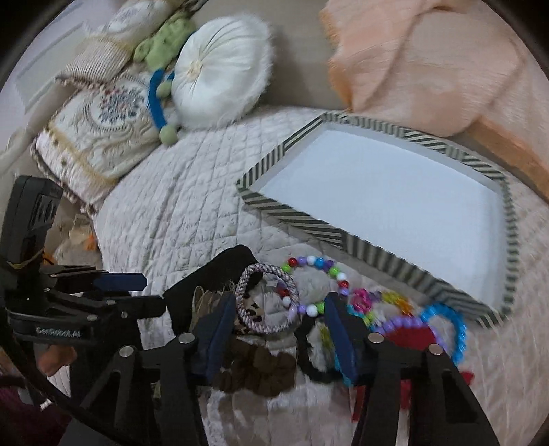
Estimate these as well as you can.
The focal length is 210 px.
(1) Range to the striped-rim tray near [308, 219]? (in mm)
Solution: Around 185 millimetres.
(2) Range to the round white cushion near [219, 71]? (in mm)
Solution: Around 364 millimetres.
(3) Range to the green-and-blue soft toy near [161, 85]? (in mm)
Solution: Around 480 millimetres.
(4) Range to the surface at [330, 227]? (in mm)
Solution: Around 173 millimetres.
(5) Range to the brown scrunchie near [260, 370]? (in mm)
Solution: Around 127 millimetres.
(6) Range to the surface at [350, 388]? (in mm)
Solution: Around 124 millimetres.
